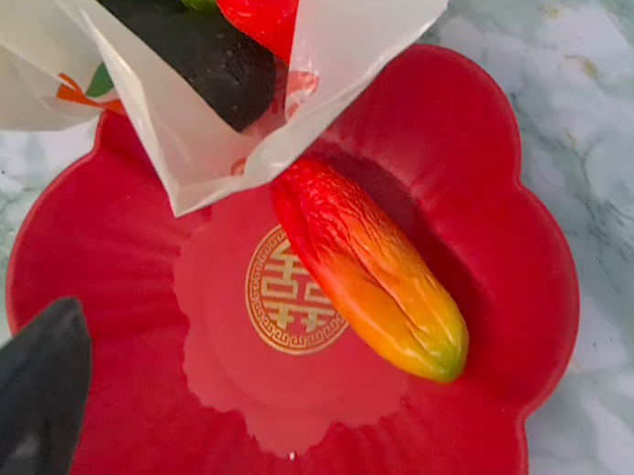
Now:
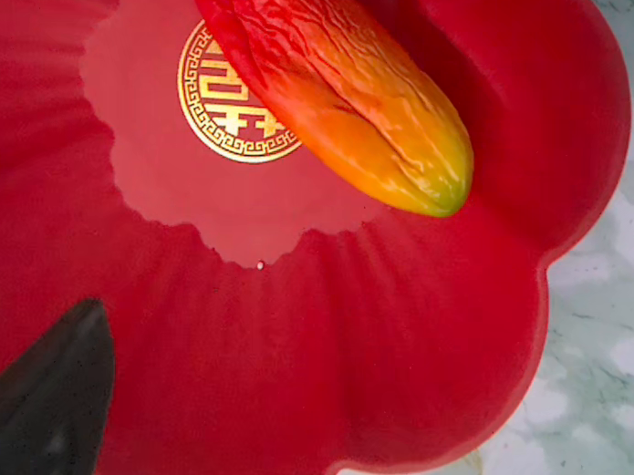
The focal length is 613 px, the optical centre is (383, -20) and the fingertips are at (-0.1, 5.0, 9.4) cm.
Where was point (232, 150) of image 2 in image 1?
[279, 342]
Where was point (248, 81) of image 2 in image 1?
[305, 262]
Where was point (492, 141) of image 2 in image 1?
[481, 329]
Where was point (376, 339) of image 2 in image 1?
out of view
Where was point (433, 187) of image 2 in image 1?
[436, 347]
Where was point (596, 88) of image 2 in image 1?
[553, 280]
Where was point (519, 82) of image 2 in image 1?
[501, 278]
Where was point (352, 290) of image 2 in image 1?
out of view
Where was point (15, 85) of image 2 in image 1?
[130, 274]
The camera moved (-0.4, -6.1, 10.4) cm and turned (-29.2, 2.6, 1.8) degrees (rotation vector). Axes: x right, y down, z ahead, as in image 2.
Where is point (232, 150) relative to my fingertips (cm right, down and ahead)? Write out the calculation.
In image 1: (279, 342)
Lens distortion: small, but non-square pixels can throw off triangulation
Depth by eye ~ 24.0 cm
Right of the camera ~ -6.0 cm
Down from the camera ~ 6.3 cm
Offset = (right, down, depth) - fingertips = (-6.0, 6.3, 24.0) - (-0.1, 5.0, 9.4) = (-5.9, 1.3, 14.6) cm
Would the fingertips close on that exact spot? no
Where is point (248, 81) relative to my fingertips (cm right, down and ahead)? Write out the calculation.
In image 1: (305, 262)
Lens distortion: small, but non-square pixels can throw off triangulation
Depth by eye ~ 19.8 cm
Right of the camera ~ -4.4 cm
Down from the camera ~ 3.1 cm
Offset = (right, down, depth) - fingertips = (-4.4, 3.1, 19.8) - (-0.1, 5.0, 9.4) = (-4.3, -1.9, 10.4) cm
Would the fingertips close on that exact spot? no
